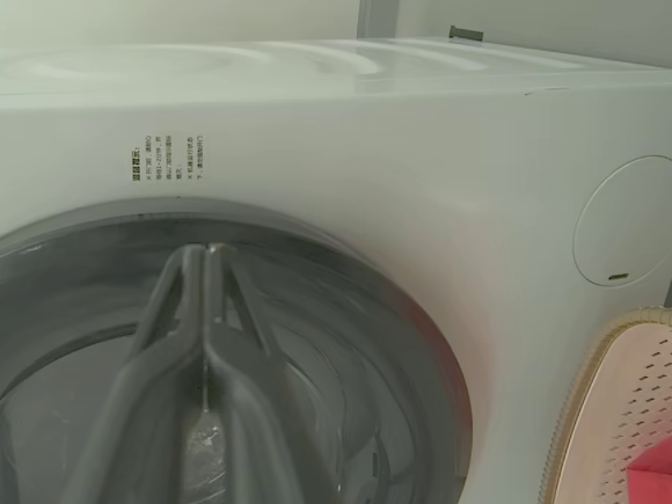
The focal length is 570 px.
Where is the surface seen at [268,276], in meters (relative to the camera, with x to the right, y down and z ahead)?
(-0.046, 0.016, 0.388)

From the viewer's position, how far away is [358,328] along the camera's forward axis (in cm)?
43.0

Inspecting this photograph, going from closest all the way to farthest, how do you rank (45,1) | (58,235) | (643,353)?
(58,235) < (643,353) < (45,1)

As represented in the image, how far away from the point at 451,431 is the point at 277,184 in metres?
0.250

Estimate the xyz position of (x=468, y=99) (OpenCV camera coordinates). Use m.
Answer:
(0.091, -0.107, 0.420)

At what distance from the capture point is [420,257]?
45.0cm

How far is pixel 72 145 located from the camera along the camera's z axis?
34.0cm

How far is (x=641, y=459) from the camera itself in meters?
0.511

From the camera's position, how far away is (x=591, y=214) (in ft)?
1.596

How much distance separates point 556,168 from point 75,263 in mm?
355

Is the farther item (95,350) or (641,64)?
(641,64)

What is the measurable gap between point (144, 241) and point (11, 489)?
0.261 m

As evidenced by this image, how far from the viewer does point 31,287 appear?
340 millimetres

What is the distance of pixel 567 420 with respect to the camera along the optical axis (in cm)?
49.6

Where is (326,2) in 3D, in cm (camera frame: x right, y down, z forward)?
(-1.7, -42.4, 97.9)

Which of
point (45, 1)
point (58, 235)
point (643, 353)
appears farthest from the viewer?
point (45, 1)

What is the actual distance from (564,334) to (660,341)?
85 millimetres

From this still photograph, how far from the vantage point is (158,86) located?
0.401 m

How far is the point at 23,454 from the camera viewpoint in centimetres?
42.5

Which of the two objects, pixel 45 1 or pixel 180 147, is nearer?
pixel 180 147

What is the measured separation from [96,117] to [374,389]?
28.8 centimetres

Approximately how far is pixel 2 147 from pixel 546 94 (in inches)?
14.73

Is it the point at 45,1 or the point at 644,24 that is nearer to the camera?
the point at 644,24
